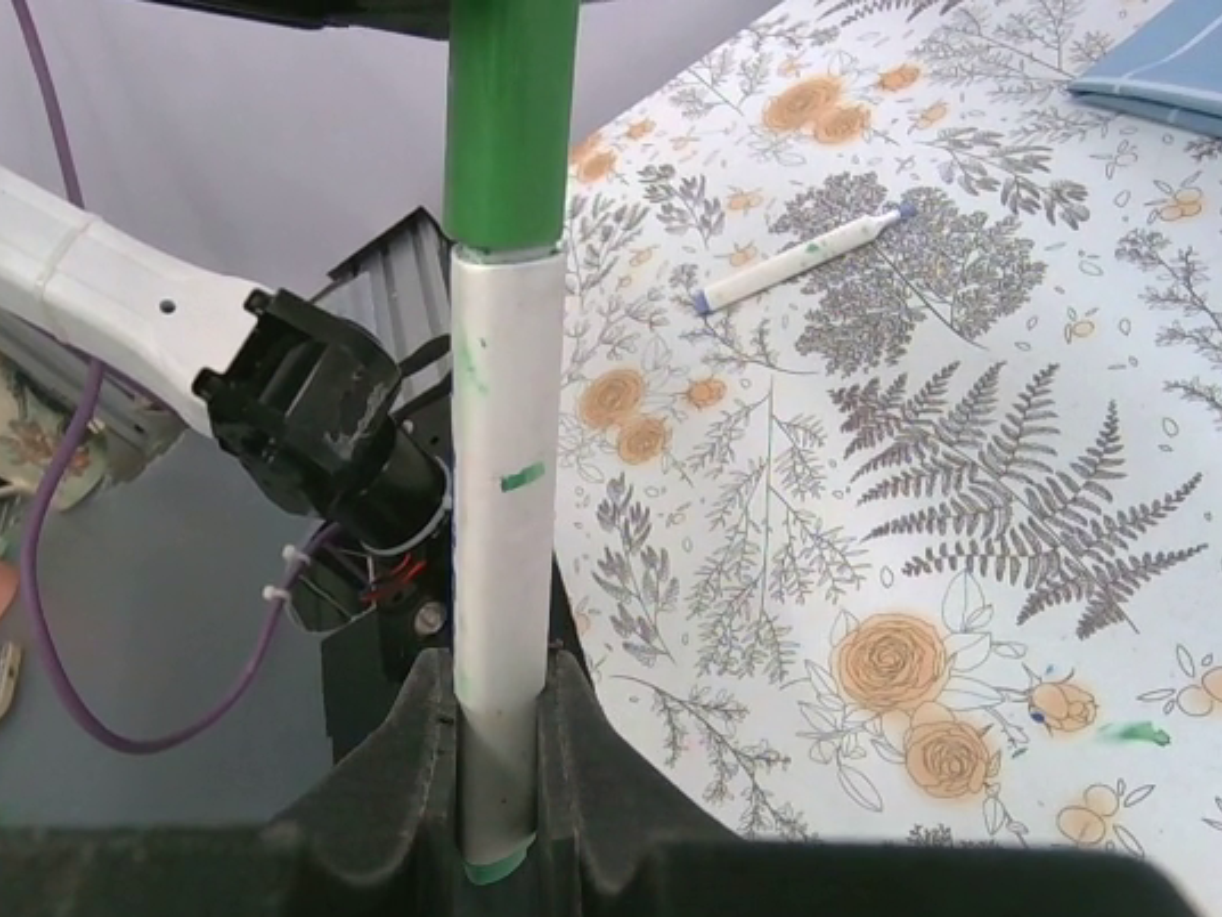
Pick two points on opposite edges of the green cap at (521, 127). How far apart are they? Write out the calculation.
Physical size ~ 1.2 cm
Endpoints: (448, 124), (569, 129)
Size in the image = sqrt((569 - 448)**2 + (129 - 124)**2) = 121 px
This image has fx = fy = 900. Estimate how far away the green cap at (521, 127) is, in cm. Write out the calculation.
Depth = focal length * physical size / size in the image = 900 * 1.2 / 121 = 8.9 cm
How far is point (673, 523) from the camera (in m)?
0.41
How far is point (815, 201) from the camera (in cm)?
47.4
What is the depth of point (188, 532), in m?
0.66
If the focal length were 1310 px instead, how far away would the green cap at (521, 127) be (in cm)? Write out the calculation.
Depth = focal length * physical size / size in the image = 1310 * 1.2 / 121 = 13.0 cm
